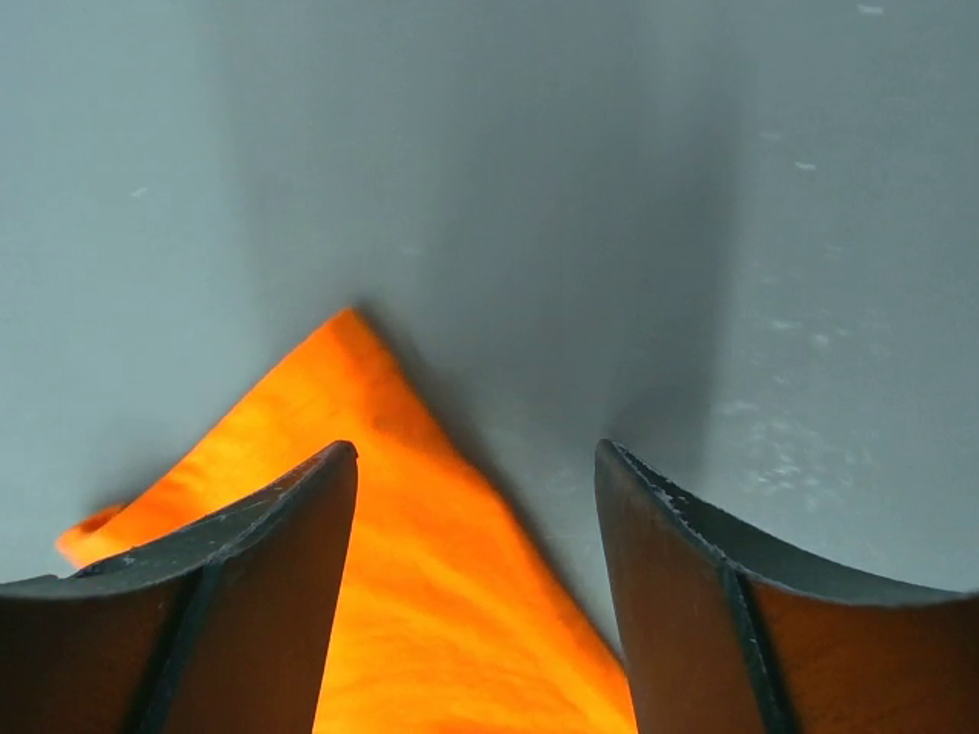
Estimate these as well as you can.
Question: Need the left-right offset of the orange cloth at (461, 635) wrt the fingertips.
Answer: 0.005 m left

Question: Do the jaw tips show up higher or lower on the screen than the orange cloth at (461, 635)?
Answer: higher

